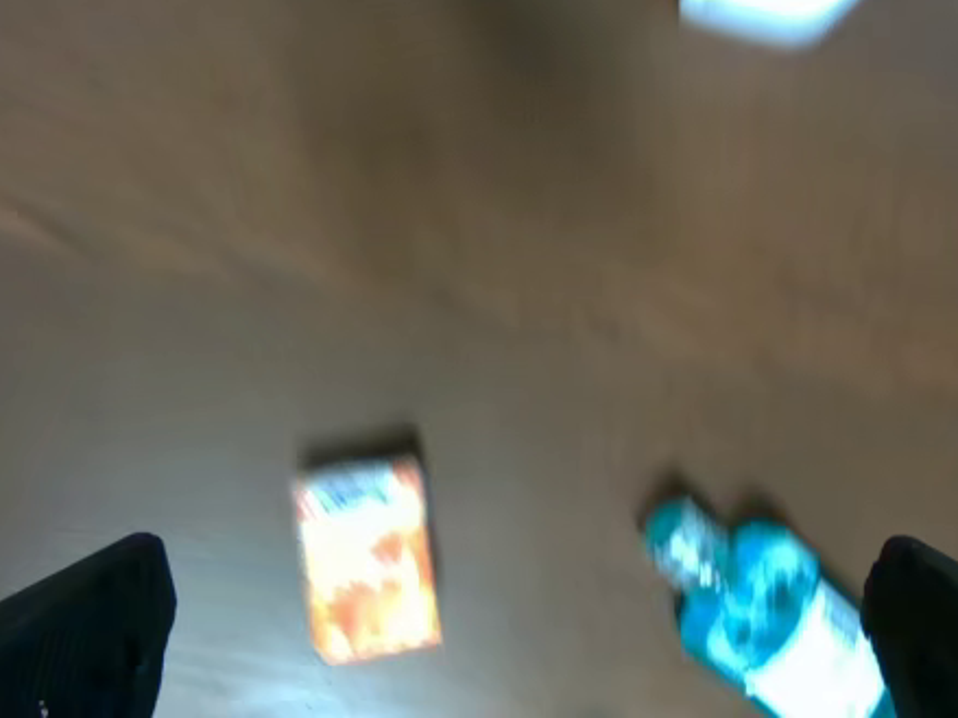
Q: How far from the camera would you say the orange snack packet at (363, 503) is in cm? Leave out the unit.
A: 29.1
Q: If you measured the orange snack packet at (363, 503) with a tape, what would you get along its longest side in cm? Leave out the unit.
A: 7.9
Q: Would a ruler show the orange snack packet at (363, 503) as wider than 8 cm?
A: No
